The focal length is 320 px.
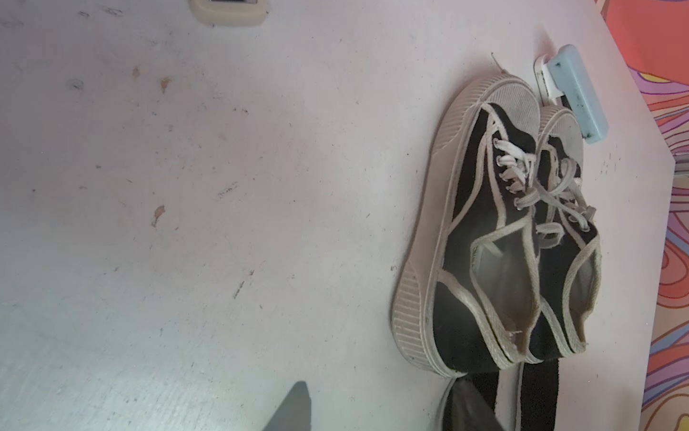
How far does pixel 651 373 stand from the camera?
0.550 m

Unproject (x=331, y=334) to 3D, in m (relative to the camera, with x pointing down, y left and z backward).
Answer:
(0.077, 0.007, -0.222)

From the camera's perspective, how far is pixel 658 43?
46.0 centimetres

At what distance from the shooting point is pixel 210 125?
0.610 ft

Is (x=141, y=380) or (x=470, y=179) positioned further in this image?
(x=470, y=179)

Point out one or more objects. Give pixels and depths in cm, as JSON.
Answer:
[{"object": "blue stapler", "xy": [572, 95], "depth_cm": 32.0}]

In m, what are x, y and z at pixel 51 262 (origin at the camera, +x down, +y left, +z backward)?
(0.020, 0.129, -0.157)

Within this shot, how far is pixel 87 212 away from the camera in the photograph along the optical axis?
0.162m

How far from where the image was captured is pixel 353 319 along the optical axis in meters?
0.230

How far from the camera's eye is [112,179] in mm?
167

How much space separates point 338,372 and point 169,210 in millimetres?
144

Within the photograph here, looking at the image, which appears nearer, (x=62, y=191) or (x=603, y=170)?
(x=62, y=191)

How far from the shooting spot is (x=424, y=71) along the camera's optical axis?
10.28 inches

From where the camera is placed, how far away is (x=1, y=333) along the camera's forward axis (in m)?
0.150

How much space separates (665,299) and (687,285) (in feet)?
0.146

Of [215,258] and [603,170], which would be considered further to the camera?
[603,170]

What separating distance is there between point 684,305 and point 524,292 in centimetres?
63.3

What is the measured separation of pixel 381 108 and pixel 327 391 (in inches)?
7.62
